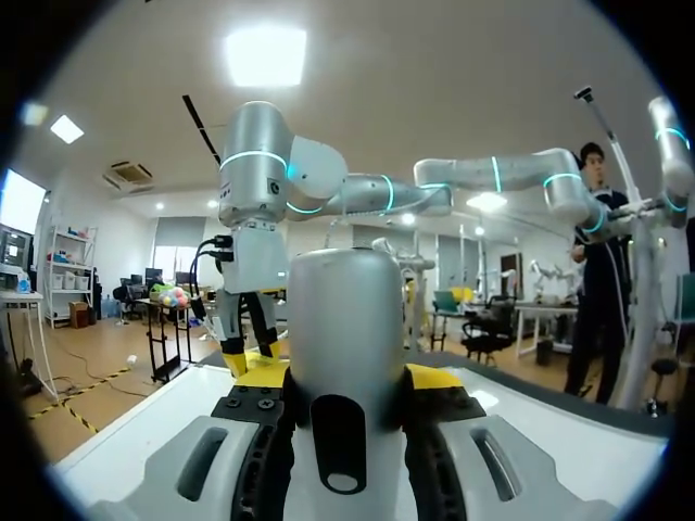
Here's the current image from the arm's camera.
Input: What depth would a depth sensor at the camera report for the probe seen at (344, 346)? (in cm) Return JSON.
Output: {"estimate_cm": 8}
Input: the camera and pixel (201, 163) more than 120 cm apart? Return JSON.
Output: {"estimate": true}
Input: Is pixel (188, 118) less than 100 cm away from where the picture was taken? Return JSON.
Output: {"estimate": false}
